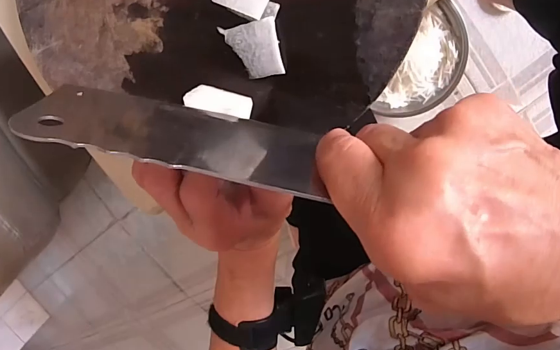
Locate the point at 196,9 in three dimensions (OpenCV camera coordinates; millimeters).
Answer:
(-50, -98, 219)

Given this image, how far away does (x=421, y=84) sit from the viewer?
62.1 cm

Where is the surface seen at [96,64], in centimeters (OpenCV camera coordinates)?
(-13.2, -7.7, 25.4)

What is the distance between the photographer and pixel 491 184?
0.356ft

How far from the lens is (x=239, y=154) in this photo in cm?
24.3

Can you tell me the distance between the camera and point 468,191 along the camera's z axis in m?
0.108

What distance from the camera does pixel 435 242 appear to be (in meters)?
0.106

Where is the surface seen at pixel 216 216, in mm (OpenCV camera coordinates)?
(-34, 23, 211)

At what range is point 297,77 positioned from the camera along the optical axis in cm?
22.4

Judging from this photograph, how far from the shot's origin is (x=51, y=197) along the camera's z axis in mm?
703

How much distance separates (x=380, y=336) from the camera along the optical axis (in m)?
0.320

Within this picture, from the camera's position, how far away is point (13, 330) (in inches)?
54.71
